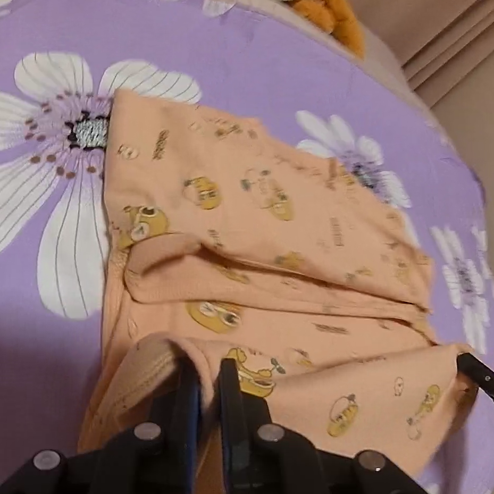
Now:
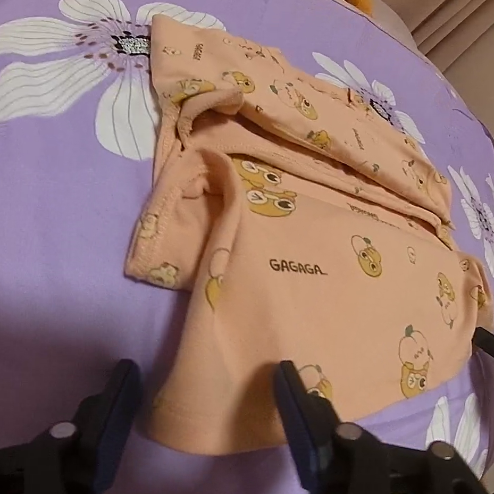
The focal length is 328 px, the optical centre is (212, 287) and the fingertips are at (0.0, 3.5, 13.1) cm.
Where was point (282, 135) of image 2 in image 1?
[245, 263]
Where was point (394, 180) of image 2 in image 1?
[371, 284]
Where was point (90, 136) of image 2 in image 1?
[30, 288]
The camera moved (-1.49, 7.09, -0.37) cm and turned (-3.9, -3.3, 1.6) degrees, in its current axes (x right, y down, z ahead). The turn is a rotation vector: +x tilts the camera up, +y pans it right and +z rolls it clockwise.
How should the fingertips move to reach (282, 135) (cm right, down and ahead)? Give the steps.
In image 1: (245, 263)
Lens distortion: too large to triangulate
Depth by eye ≈ 19.3 cm
Right of the camera ≈ 4.5 cm
Down from the camera ≈ -9.8 cm
From the fingertips = (right, down, depth) − fingertips = (4.5, -9.8, 19.3) − (0.0, 3.5, 13.1) = (4.5, -13.3, 6.2) cm
Between the fingers? no
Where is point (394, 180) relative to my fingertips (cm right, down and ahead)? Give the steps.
In image 1: (371, 284)
Lens distortion: too large to triangulate
Depth by eye ≈ 25.8 cm
Right of the camera ≈ 16.8 cm
Down from the camera ≈ -9.9 cm
From the fingertips = (right, down, depth) − fingertips = (16.8, -9.9, 25.8) − (0.0, 3.5, 13.1) = (16.8, -13.4, 12.7) cm
Between the fingers? no
